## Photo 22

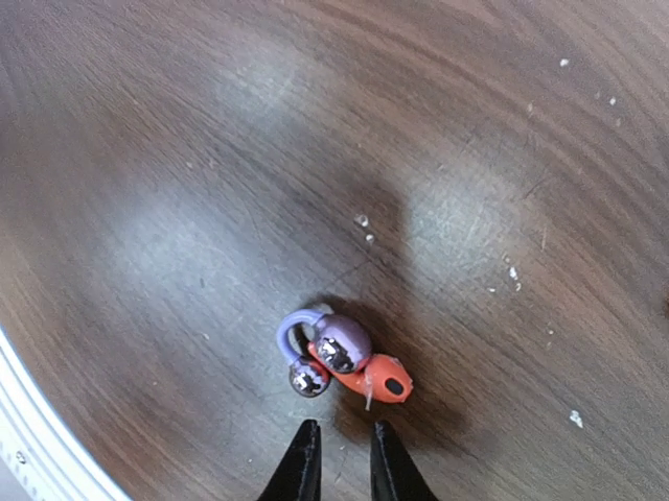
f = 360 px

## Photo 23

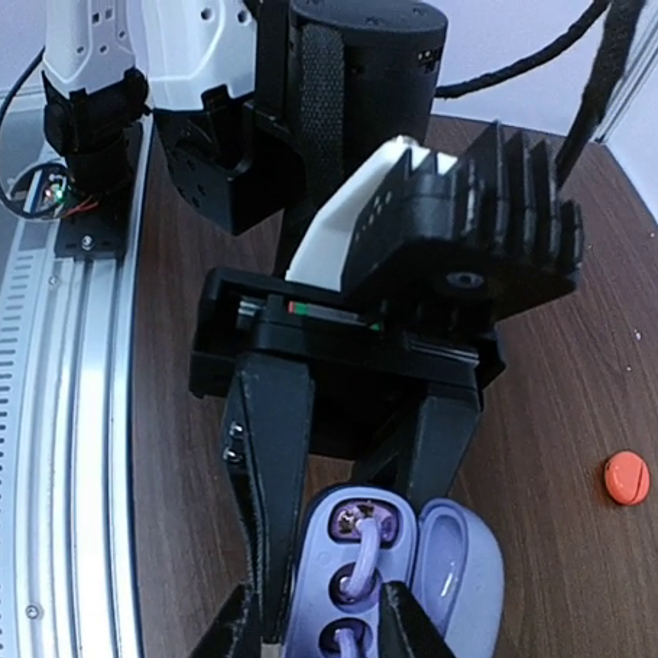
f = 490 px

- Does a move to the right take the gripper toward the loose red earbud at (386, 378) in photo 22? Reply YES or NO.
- YES
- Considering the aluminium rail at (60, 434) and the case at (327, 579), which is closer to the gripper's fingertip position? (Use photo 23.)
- The case
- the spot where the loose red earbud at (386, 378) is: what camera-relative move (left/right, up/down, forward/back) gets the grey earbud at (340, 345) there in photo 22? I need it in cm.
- 1.4 centimeters right; 1.1 centimeters down; 0.1 centimeters forward
